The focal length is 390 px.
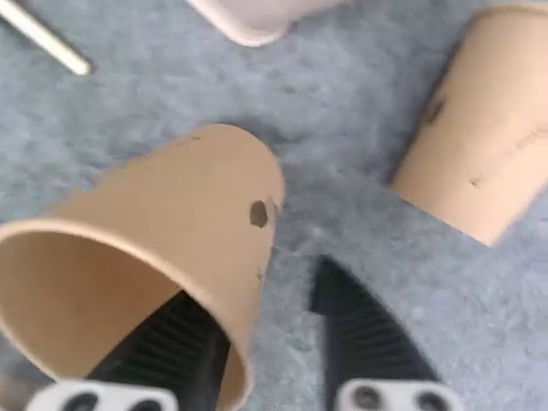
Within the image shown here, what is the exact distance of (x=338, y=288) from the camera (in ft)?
0.382

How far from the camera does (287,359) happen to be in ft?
0.707

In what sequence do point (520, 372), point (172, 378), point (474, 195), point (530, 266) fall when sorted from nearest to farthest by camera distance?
point (172, 378) → point (474, 195) → point (530, 266) → point (520, 372)

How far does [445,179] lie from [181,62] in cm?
12.2

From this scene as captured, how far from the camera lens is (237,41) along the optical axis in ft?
0.557

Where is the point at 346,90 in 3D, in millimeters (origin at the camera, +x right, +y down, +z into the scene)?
(31, -56, 188)

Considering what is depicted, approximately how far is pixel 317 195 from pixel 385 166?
0.040 m

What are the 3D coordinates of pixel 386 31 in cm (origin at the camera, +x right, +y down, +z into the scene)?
(5.0, -8.4, 18.6)

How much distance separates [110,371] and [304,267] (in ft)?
0.438

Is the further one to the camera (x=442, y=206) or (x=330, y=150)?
(x=330, y=150)

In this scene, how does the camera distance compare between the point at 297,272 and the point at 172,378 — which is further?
the point at 297,272

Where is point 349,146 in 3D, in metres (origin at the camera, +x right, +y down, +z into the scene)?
(0.034, -0.030, 0.195)

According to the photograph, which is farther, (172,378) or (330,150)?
(330,150)

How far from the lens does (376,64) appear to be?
0.619ft

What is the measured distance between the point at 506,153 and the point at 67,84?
0.581ft

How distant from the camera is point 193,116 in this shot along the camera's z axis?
0.569ft

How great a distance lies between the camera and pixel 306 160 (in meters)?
0.191

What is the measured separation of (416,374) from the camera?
8.2 cm

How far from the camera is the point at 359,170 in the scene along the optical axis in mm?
200

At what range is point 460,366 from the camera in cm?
25.3

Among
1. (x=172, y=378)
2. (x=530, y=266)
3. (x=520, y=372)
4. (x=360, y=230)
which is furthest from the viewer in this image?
(x=520, y=372)

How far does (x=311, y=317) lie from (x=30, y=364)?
138mm

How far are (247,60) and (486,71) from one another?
0.100 metres
